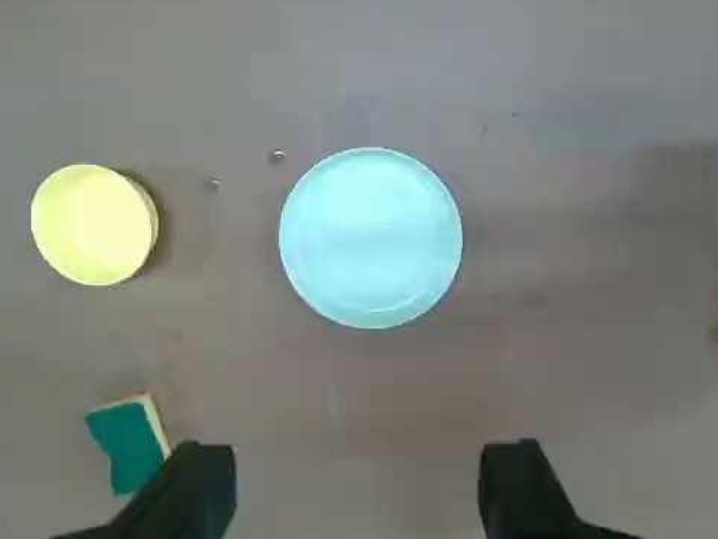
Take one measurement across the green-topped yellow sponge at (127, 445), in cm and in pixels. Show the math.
Actual span ≈ 6.9 cm
Edges: (106, 454), (163, 431)
Apparent span = √((163 − 106)² + (454 − 431)²) = 61 px
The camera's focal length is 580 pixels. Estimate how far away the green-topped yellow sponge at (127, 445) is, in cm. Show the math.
Distance from the camera = focal length × actual span / apparent span = 580 × 6.9 / 61 = 65.6 cm
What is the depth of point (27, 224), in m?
0.600
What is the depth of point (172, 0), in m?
0.546
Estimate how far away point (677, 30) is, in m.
0.542
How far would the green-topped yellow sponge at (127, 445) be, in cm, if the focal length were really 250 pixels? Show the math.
Distance from the camera = focal length × actual span / apparent span = 250 × 6.9 / 61 = 28.3 cm
